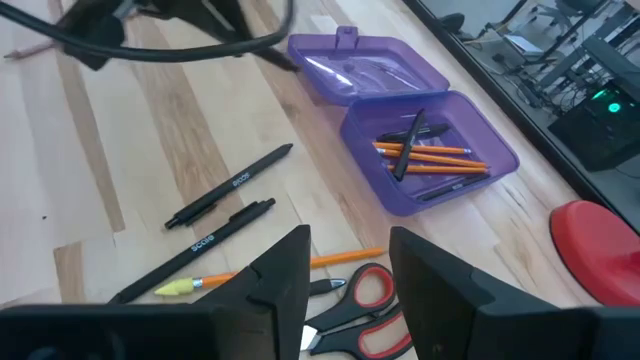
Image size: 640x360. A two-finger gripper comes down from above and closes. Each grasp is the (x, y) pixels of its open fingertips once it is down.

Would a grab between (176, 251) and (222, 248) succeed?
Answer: No

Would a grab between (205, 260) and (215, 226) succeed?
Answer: No

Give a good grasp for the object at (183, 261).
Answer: [[195, 229], [220, 260]]

